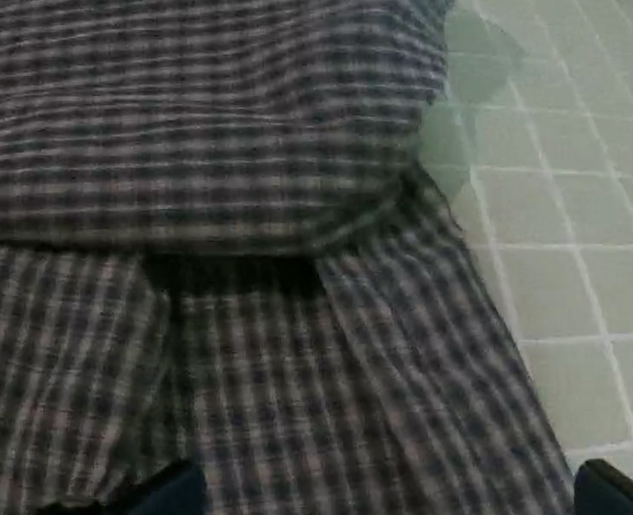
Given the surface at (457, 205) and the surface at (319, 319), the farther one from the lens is the surface at (457, 205).
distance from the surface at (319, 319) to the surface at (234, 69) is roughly 0.11 metres
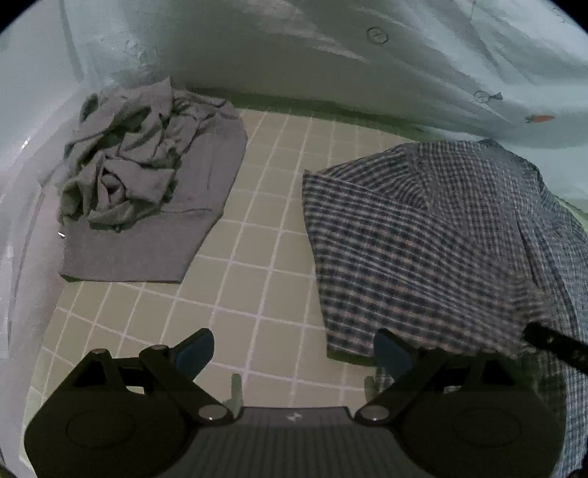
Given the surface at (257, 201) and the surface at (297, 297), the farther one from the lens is the surface at (257, 201).
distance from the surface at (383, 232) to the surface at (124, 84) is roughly 0.53 metres
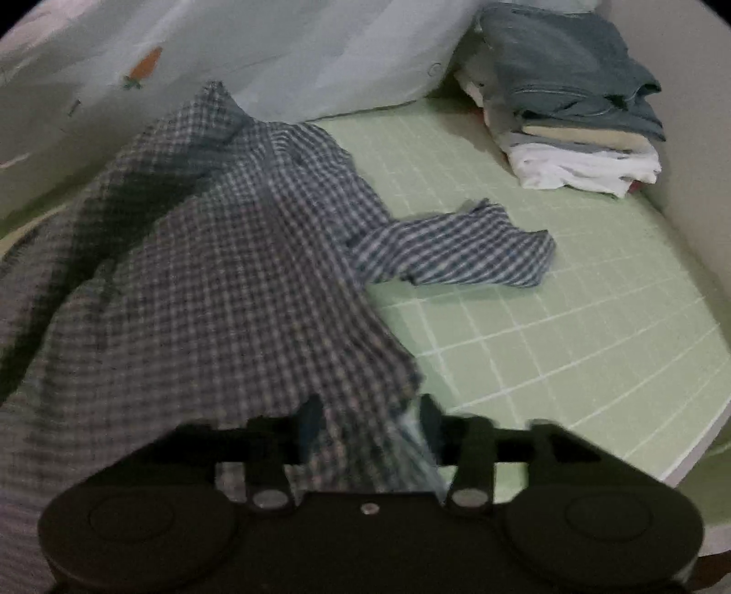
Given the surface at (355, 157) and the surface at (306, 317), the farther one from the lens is the surface at (355, 157).
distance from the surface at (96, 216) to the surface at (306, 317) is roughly 0.27 metres
